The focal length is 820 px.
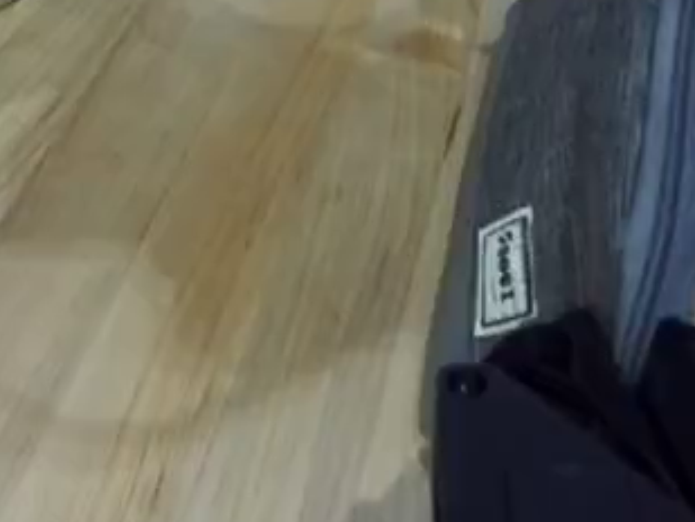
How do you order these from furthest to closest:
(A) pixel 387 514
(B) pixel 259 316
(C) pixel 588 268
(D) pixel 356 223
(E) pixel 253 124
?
(E) pixel 253 124 > (D) pixel 356 223 > (B) pixel 259 316 > (A) pixel 387 514 > (C) pixel 588 268

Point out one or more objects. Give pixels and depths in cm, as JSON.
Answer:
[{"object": "small white label", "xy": [504, 275], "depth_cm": 22.4}]

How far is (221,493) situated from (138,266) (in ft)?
0.271

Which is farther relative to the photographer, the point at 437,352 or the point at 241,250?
the point at 241,250

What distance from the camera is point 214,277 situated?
0.907 feet

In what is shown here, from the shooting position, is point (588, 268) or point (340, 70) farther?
point (340, 70)

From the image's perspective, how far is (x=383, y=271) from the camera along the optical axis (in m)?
0.283

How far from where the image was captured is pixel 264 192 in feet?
0.979

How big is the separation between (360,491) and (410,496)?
15 millimetres

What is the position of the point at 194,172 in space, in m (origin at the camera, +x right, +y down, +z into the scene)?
(-0.054, -0.032, 0.301)

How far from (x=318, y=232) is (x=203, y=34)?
10.9cm

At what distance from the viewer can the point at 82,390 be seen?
25.1 centimetres

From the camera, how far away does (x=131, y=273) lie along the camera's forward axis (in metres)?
0.275

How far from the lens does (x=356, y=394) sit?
0.256 m

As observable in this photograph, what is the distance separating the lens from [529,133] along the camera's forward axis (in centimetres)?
23.9

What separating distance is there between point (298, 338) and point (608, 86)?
0.403 feet

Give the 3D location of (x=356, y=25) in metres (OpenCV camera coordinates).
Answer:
(0.004, -0.101, 0.353)

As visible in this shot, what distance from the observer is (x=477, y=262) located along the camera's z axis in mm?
236
